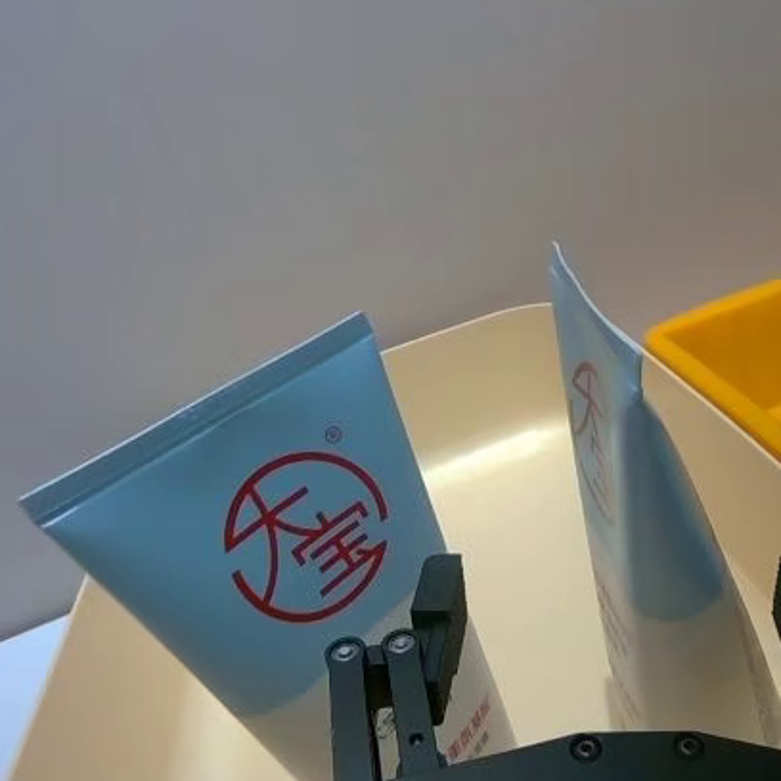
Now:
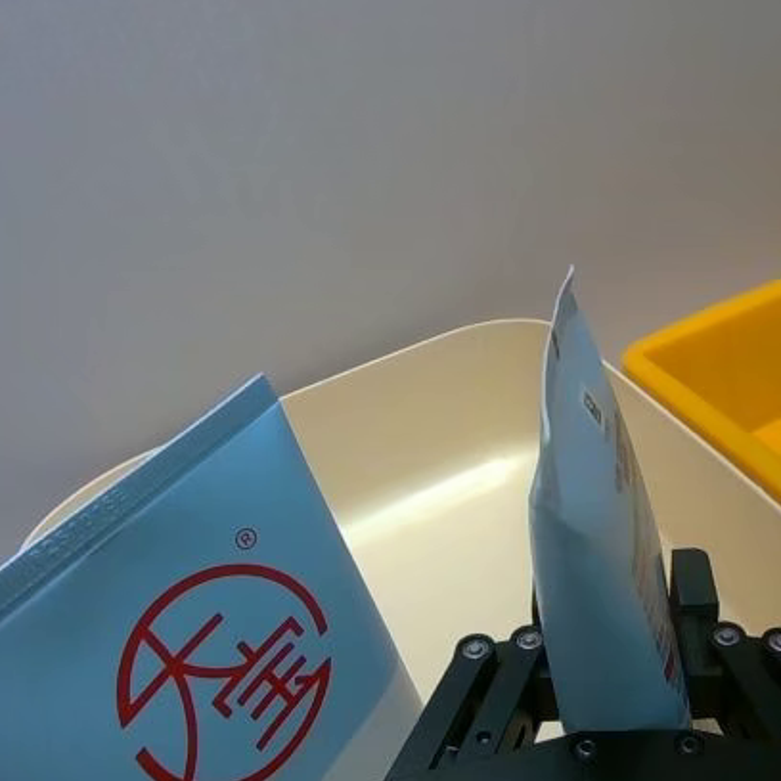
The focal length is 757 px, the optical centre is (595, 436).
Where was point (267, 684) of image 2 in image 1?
[334, 548]
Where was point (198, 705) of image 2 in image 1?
[281, 550]
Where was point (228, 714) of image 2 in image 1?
[302, 563]
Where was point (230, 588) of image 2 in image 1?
[316, 470]
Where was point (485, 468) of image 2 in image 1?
[517, 439]
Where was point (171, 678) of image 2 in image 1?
[264, 526]
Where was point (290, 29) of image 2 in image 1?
[361, 43]
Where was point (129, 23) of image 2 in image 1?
[228, 38]
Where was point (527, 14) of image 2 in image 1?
[569, 31]
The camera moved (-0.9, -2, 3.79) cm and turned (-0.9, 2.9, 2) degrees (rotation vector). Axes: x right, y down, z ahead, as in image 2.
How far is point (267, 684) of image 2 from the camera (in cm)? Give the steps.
Match in image 1: (334, 548)
Lens distortion: small
With the camera's turn undone = (334, 548) rotated by (0.9, -2.9, -2) degrees = (295, 548)
Parallax in y = 548 - 684 = -136 px
Pixels from centre = 548 - 436 = 112 px
Depth = (focal length × move down - pixels from centre × move ahead) / parallax = (757 × (-2) - 112 × 3.79) / (-136) = (-1514 - 424.48) / (-136) = -1938.48 / (-136) = 14.3 cm
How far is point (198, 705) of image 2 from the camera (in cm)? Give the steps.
Match in image 1: (281, 550)
Lens distortion: small
With the camera's turn undone = (281, 550) rotated by (0.9, -2.9, -2) degrees = (240, 552)
Parallax in y = 552 - 705 = -153 px
Pixels from centre = 552 - 436 = 116 px
Depth = (focal length × move down - pixels from centre × move ahead) / parallax = (757 × (-2) - 116 × 3.79) / (-153) = (-1514 - 439.64) / (-153) = -1953.64 / (-153) = 12.8 cm
